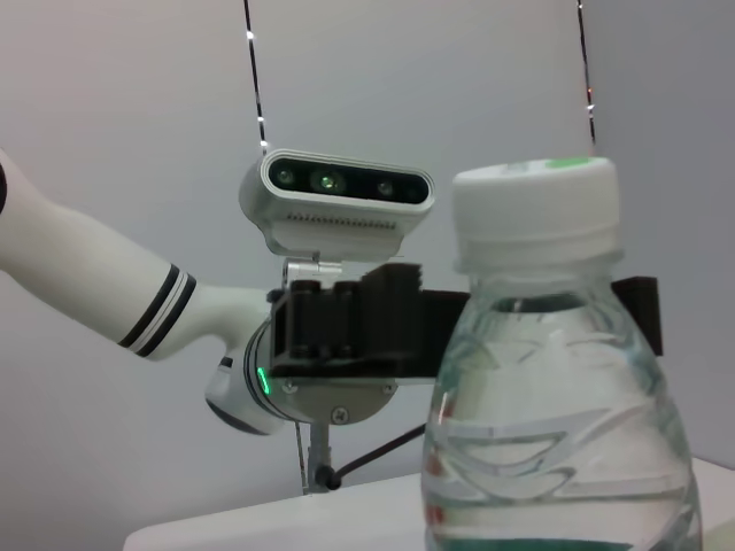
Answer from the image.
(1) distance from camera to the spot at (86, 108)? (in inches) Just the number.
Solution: 30.6
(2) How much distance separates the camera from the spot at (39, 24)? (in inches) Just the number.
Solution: 30.3
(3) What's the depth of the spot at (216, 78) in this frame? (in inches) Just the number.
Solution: 31.8
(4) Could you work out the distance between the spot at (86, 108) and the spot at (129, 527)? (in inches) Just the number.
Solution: 18.4
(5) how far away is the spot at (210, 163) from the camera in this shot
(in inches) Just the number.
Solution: 31.7
